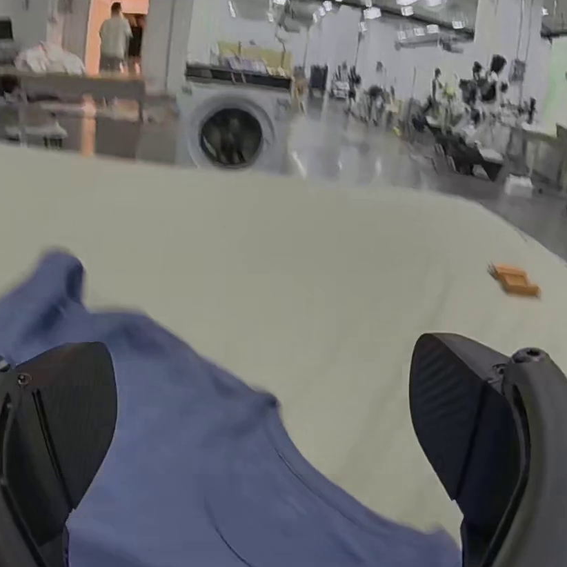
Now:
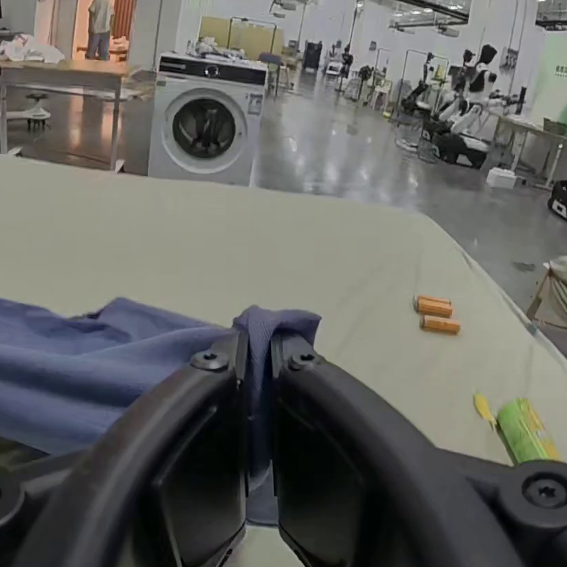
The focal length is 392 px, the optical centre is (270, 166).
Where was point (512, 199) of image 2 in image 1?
[530, 207]
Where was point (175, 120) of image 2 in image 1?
[201, 129]
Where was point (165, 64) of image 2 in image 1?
[190, 72]
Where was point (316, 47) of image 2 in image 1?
[322, 70]
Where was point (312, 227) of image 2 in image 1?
[371, 209]
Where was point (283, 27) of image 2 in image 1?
[291, 49]
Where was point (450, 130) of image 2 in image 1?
[465, 142]
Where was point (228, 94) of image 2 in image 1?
[255, 101]
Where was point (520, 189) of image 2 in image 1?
[537, 197]
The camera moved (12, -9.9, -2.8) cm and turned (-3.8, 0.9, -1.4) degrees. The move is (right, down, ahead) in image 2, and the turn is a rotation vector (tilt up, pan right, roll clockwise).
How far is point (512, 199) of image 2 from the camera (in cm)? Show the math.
Match in image 1: (530, 207)
Lens distortion: too large to triangulate
Estimated depth ≈ 360.3 cm
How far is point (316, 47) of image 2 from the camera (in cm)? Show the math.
Match in image 1: (322, 70)
Lens distortion: small
Without the rotation = (322, 70) rotated by (3.8, -0.9, 1.4) degrees = (319, 43)
Shift in y = 43 - 47 = -4 px, too small to triangulate
Estimated depth ≈ 787.7 cm
